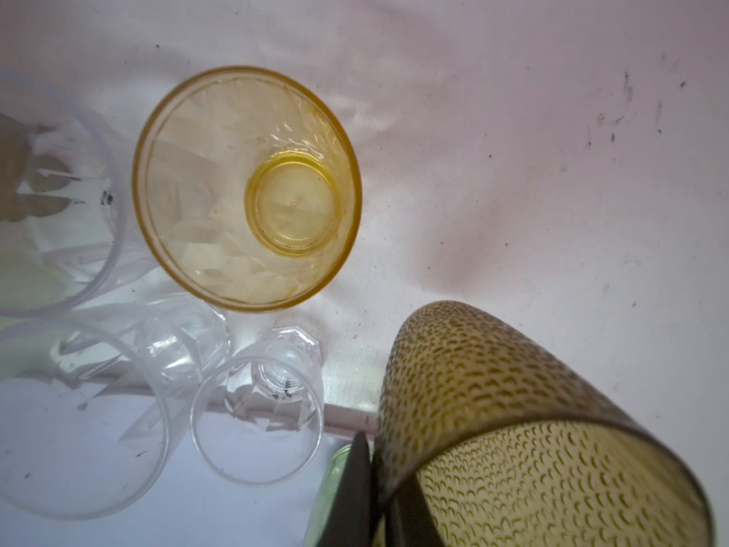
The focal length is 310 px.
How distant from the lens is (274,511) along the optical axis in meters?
0.237

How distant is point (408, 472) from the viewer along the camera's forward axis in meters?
0.066

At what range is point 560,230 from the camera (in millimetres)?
210

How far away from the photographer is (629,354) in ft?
0.741

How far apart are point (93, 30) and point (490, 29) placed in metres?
0.238

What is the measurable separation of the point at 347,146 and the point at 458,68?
12.8 cm

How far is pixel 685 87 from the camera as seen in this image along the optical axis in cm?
19.7

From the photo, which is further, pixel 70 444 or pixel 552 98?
pixel 552 98

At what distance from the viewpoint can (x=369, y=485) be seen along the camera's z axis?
0.238ft

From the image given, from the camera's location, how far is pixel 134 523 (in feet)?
0.775

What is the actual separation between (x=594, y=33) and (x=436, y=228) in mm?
151

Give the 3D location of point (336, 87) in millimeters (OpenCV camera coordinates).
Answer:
(-17, -109, 193)

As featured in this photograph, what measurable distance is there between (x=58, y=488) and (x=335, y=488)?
14.4cm

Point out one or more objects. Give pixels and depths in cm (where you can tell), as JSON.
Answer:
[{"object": "olive-brown dimpled tumbler", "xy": [498, 402]}, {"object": "small clear tumbler", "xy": [257, 416]}, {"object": "amber tumbler", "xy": [246, 189], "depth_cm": 19.9}]

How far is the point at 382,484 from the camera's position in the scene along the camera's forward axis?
0.069 m

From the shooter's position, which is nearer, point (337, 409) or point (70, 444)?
point (70, 444)

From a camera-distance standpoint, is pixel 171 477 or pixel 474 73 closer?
pixel 474 73

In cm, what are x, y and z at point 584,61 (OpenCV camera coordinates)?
(14.2, -12.8, 19.4)
